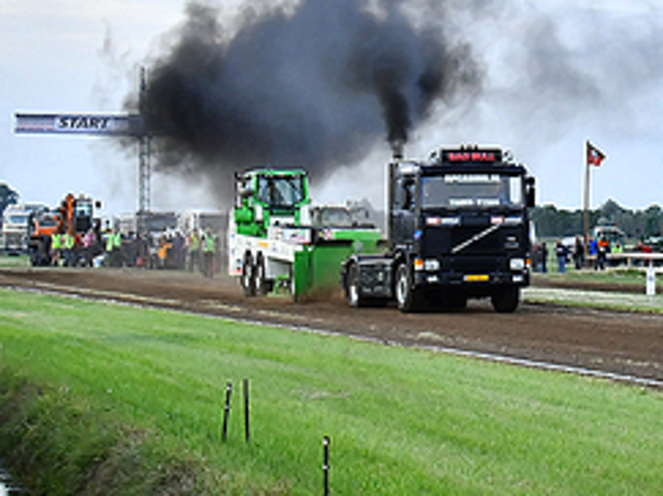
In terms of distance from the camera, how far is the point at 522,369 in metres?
21.6

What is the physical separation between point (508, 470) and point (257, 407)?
492cm

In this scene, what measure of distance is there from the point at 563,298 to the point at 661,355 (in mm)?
20358

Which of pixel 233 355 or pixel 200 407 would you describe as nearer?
pixel 200 407

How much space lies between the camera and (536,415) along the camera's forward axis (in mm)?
15435

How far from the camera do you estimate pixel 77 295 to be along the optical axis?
149ft

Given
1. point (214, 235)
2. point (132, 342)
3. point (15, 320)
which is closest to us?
point (132, 342)

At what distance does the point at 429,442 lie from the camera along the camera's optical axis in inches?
531

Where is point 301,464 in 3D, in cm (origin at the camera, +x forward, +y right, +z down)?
(1236, -21, 157)

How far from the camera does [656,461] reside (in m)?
12.2

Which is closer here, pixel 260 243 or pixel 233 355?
pixel 233 355

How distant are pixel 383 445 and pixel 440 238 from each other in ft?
78.0

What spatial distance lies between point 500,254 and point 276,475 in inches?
999

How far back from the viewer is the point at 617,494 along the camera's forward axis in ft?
35.1

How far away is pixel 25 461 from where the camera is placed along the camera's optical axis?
17.5m

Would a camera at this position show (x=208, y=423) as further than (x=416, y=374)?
No

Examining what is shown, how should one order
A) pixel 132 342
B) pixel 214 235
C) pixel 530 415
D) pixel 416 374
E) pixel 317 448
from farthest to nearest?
pixel 214 235, pixel 132 342, pixel 416 374, pixel 530 415, pixel 317 448

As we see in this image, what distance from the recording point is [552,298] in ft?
145

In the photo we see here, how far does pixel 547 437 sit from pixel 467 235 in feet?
76.3

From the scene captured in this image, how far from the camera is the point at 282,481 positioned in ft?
38.0

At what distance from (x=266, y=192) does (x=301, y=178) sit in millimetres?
1103

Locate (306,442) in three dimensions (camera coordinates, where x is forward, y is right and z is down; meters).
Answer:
(13.45, -0.18, 1.54)

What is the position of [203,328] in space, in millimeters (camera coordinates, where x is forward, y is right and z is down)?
(29976, -2215, 1400)
